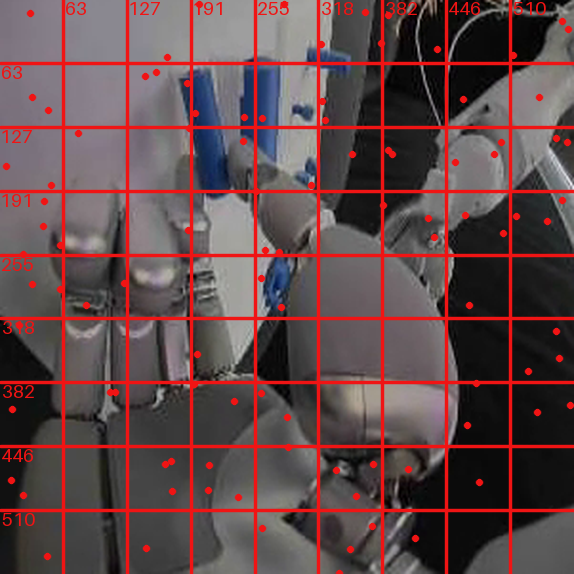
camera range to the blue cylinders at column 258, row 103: 12.9 cm
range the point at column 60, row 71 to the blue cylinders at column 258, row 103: 10.3 cm
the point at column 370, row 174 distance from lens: 143.7 cm
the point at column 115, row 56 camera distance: 6.7 cm
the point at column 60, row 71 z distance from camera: 5.1 cm
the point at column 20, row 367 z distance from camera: 7.7 cm
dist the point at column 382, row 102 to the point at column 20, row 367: 261.3 cm
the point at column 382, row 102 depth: 205.0 cm
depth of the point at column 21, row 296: 6.7 cm
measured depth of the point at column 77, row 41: 5.1 cm
